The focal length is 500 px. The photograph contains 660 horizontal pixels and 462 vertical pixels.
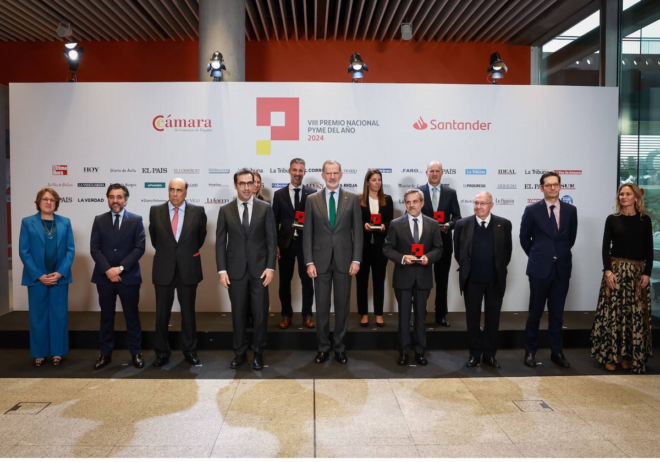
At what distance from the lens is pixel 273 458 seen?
2613 millimetres

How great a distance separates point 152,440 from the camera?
2.87 meters

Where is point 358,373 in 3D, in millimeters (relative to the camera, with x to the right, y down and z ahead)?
(232, 1171, 4082)

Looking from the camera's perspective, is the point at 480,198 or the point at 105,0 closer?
the point at 480,198

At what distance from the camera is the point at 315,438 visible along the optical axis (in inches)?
115

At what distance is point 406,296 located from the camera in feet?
13.8

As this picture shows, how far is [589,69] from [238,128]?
184 inches

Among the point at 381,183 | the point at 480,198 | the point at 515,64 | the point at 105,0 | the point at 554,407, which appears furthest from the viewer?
the point at 515,64

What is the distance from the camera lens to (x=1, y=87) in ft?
19.2

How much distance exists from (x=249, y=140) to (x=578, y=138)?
12.2 feet

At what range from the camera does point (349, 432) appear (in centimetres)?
300

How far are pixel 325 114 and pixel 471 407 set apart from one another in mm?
3443

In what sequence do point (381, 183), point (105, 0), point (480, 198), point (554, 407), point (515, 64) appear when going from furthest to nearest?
1. point (515, 64)
2. point (105, 0)
3. point (381, 183)
4. point (480, 198)
5. point (554, 407)

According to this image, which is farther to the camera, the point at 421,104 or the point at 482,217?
the point at 421,104

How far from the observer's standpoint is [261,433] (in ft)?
9.77

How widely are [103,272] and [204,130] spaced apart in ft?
6.78

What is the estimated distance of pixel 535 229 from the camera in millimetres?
4242

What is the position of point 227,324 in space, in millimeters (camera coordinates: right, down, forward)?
(-1039, 950, 5039)

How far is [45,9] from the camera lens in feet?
22.2

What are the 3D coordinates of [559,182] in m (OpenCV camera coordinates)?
(1.88, -0.40, 4.08)

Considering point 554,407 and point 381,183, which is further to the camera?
point 381,183

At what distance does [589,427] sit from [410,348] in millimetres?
1528

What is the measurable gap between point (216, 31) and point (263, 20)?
4.26ft
